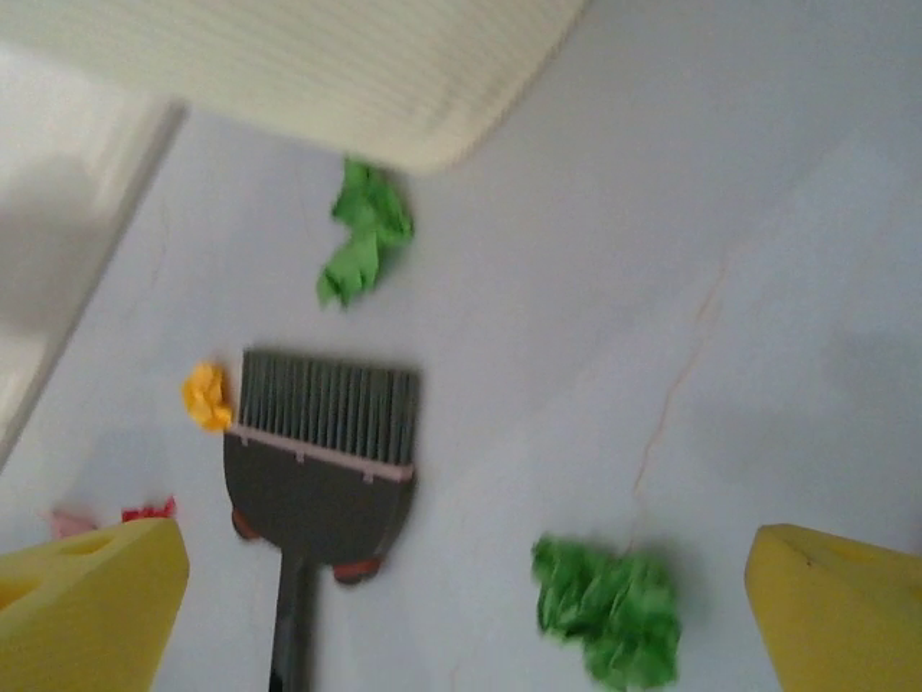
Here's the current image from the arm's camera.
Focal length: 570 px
The remaining forward travel before the fingers are even with the cream bin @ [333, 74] is 16 cm.
Along the gripper's pointing direction, the green scrap lies ahead of the fingertips by 8 cm.
I need to move sideways to line up with the black brush, and the move is 8 cm to the left.
The forward distance from the fingertips along the gripper's pointing direction to the black brush is 19 cm.
From the wrist cam's viewpoint, getting the tool on the green scrap means going down.
Seen from the wrist camera, the green scrap is offset from the fingertips by 6 cm to the right.
